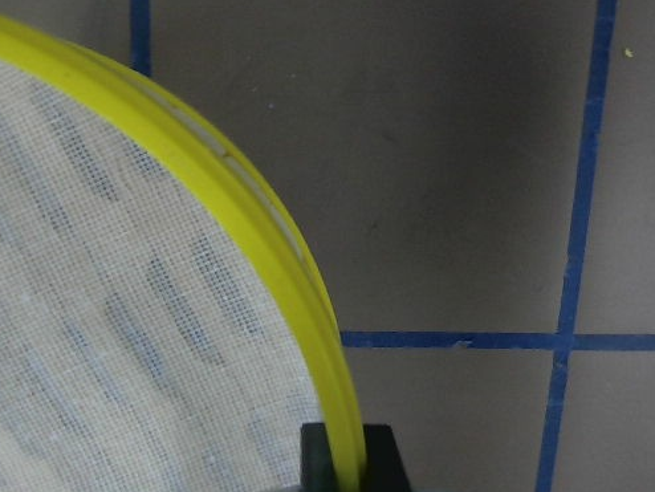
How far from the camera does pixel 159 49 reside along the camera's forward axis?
12.19 inches

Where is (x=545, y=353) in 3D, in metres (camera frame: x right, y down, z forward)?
(0.126, 0.062, 0.363)

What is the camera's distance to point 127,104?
111 mm

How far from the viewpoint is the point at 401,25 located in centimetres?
31.4

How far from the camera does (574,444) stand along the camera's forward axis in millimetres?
379

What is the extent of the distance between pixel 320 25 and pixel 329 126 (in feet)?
0.166

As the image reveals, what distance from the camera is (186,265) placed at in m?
0.151

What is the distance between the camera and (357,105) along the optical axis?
323 mm

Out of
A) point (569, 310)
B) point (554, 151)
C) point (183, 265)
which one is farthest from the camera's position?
point (569, 310)

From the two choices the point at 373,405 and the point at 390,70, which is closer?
the point at 390,70

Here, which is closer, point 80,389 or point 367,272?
point 80,389

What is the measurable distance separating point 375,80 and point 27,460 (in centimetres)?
23.8

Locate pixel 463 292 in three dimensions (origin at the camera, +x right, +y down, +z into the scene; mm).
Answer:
(76, 26, 351)

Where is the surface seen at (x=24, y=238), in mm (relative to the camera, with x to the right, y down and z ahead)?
(-74, -2, 147)

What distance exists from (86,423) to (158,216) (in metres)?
0.059

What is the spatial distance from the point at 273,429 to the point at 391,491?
0.147 ft

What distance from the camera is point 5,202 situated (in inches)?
5.70

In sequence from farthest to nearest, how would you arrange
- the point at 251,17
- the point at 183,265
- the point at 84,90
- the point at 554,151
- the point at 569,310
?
1. the point at 569,310
2. the point at 554,151
3. the point at 251,17
4. the point at 183,265
5. the point at 84,90

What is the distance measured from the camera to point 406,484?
127mm

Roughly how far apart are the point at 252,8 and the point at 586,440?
0.314m

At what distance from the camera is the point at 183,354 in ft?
0.516

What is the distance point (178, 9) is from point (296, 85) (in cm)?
7.0

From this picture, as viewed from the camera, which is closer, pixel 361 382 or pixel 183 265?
pixel 183 265
